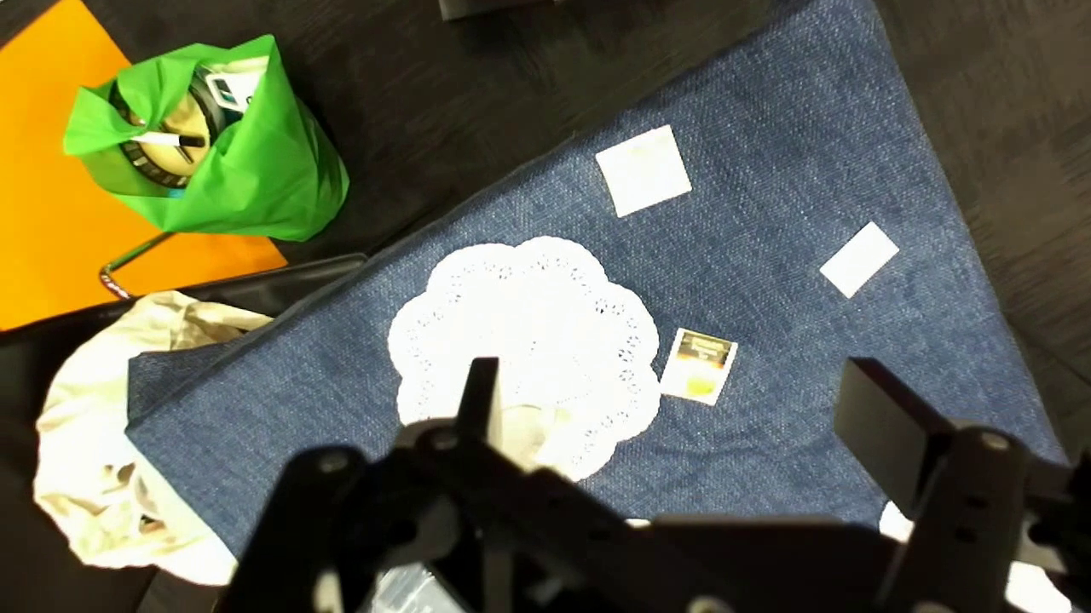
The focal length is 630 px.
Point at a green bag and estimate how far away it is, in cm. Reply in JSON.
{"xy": [267, 188], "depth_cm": 103.9}
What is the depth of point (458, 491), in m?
0.10
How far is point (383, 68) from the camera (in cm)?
118.2
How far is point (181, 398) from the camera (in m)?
0.59
